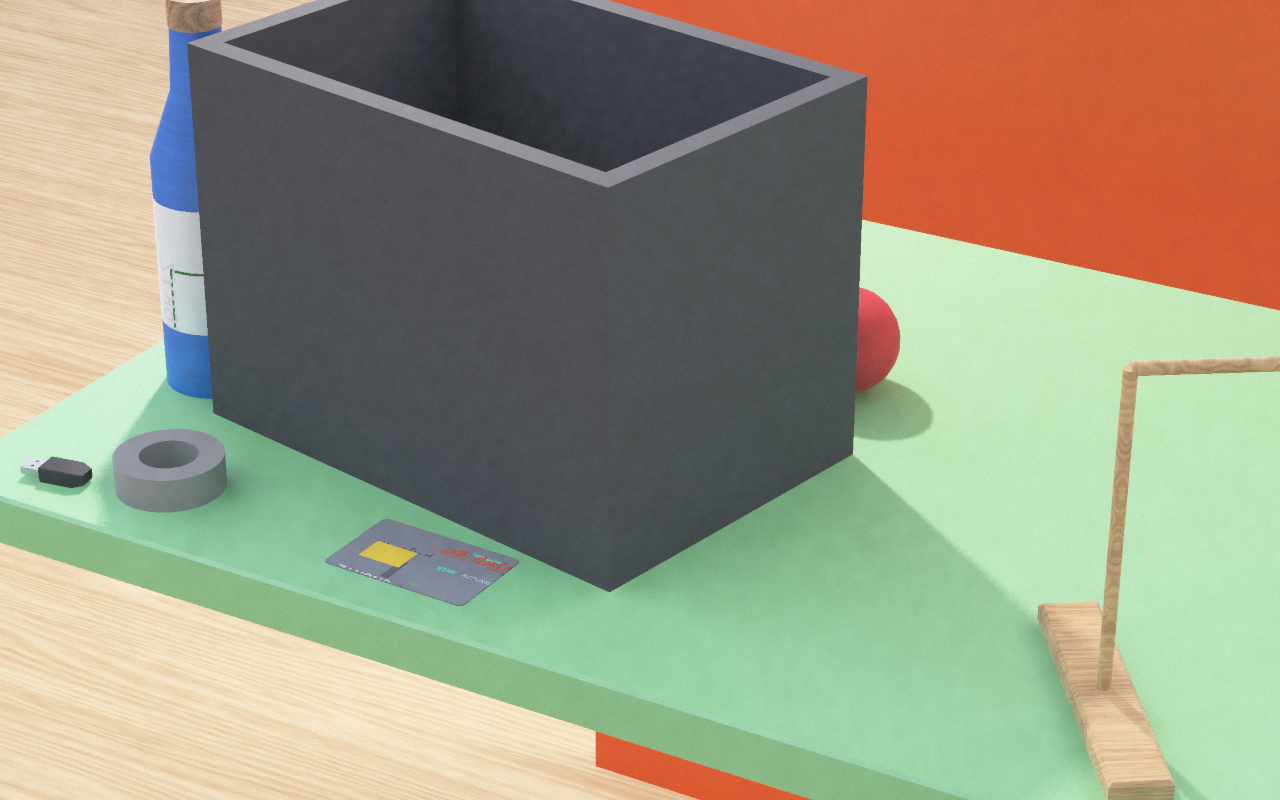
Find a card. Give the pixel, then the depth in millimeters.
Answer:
[422, 562], 1509 millimeters

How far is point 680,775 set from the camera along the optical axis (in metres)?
2.385

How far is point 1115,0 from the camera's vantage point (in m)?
1.925

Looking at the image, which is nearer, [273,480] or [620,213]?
[620,213]

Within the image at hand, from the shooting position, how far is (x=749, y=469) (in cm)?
154.6

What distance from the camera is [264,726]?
248.1cm

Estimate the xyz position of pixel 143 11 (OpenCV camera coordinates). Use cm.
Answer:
(-69.1, -54.1, 410.3)

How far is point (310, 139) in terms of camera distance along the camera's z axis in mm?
1520

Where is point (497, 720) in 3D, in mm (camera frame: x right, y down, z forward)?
(-120, 271, 2490)

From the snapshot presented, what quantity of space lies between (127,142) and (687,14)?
5.600 ft

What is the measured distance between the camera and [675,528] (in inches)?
59.47

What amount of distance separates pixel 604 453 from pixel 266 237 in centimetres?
24.7

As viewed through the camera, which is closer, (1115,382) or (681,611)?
(681,611)

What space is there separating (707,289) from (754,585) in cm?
15.2

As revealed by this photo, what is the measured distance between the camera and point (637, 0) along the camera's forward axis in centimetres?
211.2

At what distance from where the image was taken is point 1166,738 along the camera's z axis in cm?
136.5

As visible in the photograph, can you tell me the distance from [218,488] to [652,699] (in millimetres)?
304
